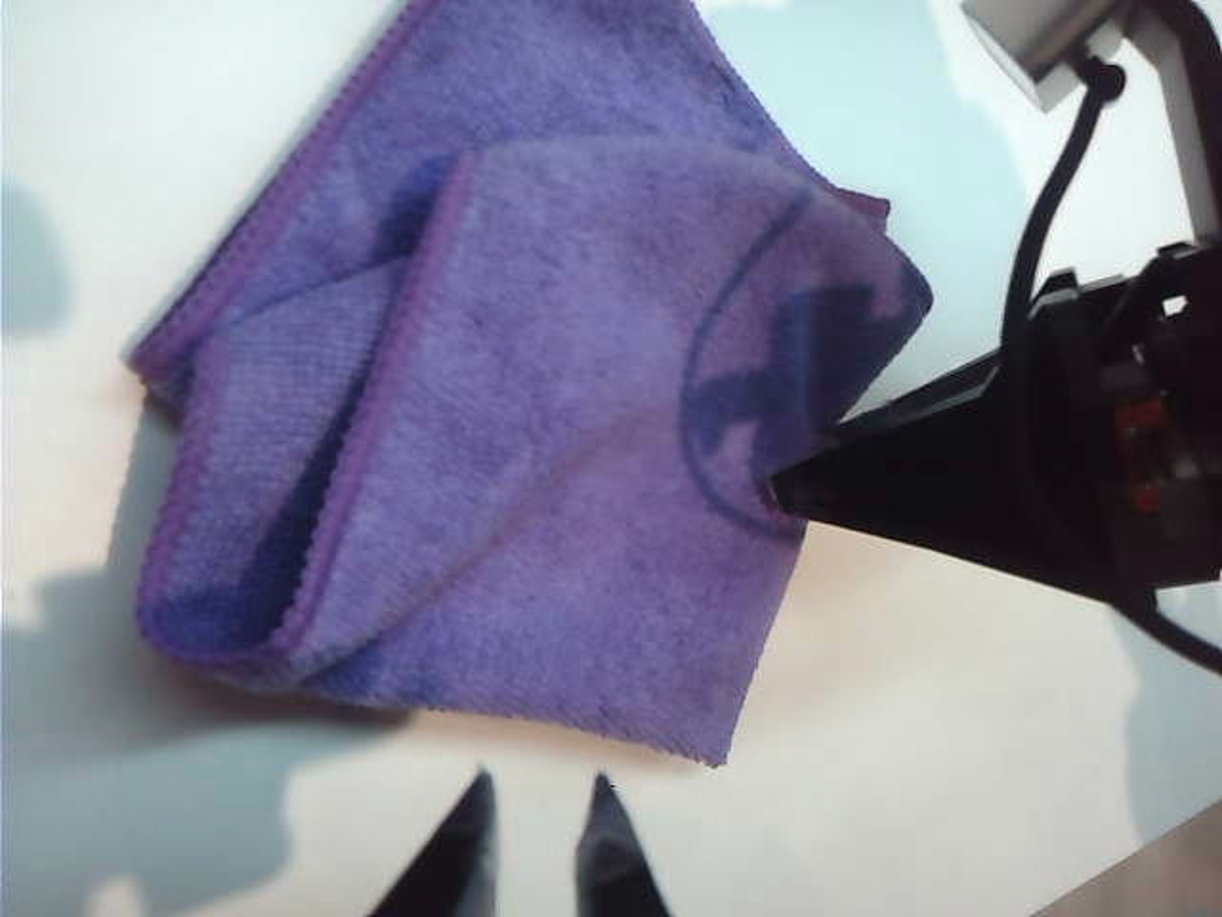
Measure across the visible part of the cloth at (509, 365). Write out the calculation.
Real size ≈ 13.3 cm
Opposite edges: (227, 238), (763, 479)
Size in pixels = √((763 − 227)² + (479 − 238)²) = 588 px
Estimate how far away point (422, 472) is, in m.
0.15
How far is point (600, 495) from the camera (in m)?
0.20
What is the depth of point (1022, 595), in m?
0.33
